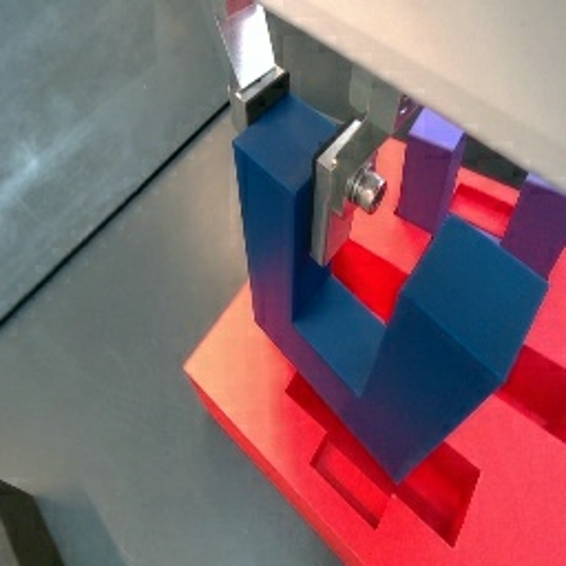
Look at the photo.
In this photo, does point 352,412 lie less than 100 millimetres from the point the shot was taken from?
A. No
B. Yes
A. No
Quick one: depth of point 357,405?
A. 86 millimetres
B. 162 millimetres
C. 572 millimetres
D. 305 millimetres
B. 162 millimetres
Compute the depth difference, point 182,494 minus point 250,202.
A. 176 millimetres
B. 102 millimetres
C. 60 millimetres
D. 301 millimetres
B. 102 millimetres
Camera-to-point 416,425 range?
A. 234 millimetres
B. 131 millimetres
B. 131 millimetres
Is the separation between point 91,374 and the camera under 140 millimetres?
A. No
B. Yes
A. No
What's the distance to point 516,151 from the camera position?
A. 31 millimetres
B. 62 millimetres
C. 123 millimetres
B. 62 millimetres
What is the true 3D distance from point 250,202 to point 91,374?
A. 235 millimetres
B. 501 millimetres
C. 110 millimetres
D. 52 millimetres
A. 235 millimetres
